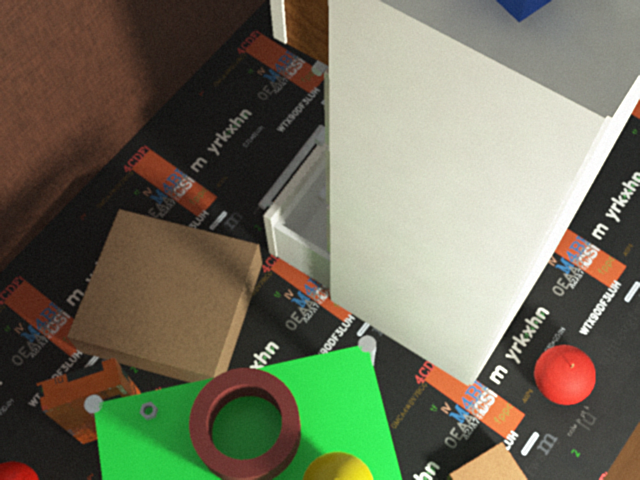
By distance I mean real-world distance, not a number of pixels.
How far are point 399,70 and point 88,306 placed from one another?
0.653 meters

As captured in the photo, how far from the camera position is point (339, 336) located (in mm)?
1247

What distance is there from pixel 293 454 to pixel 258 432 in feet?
0.161

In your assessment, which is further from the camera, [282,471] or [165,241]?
[165,241]

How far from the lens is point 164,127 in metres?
1.385

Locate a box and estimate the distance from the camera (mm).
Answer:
[167, 298], 1200 mm

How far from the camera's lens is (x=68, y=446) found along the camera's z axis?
1.191m

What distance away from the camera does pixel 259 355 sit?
1.237 meters

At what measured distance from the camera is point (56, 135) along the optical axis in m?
1.211

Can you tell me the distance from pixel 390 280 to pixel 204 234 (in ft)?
0.970

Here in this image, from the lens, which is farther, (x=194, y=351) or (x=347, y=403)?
(x=194, y=351)

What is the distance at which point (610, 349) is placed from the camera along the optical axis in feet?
4.049

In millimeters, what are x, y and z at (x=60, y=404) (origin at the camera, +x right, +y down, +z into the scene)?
(-291, 185, 1027)

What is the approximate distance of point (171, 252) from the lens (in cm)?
122.7

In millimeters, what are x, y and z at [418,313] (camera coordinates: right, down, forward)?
(119, 89, 1105)

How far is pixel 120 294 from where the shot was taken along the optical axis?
1.203 m

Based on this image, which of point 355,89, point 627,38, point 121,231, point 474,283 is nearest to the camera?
point 627,38

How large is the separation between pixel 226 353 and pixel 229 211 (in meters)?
0.230
